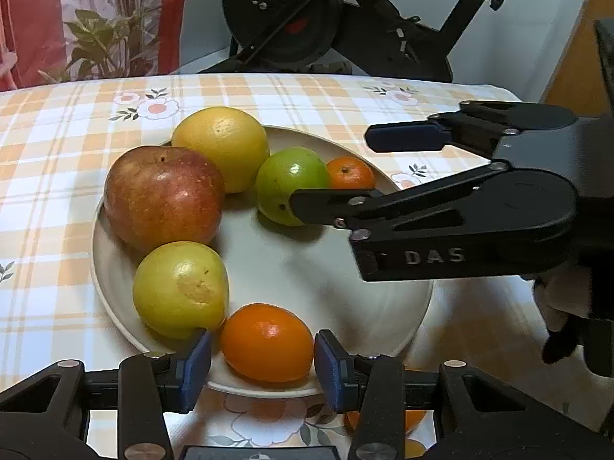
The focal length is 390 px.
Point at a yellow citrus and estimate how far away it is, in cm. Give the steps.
Pixel: (222, 147)
Edges: (192, 113), (258, 170)
Size in pixels = sqrt((258 - 192)**2 + (170 - 113)**2) = 87 px
Physical size ~ 5.4 cm
Distance from the camera = focal length * physical size / size in pixels = 390 * 5.4 / 87 = 24.2 cm
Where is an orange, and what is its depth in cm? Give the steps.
Pixel: (267, 349)
Edges: (257, 385), (276, 306)
Size in pixels = sqrt((276 - 257)**2 + (385 - 306)**2) = 81 px
Physical size ~ 3.5 cm
Distance from the camera = focal length * physical size / size in pixels = 390 * 3.5 / 81 = 16.9 cm
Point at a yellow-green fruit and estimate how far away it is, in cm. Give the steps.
Pixel: (180, 289)
Edges: (134, 306), (227, 275)
Size in pixels = sqrt((227 - 134)**2 + (306 - 275)**2) = 98 px
Physical size ~ 4.5 cm
Distance from the camera = focal length * physical size / size in pixels = 390 * 4.5 / 98 = 17.9 cm
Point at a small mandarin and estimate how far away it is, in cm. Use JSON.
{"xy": [349, 173], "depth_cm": 24.6}
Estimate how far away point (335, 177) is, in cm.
24.6
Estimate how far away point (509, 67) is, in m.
1.07
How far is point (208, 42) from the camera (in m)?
1.44
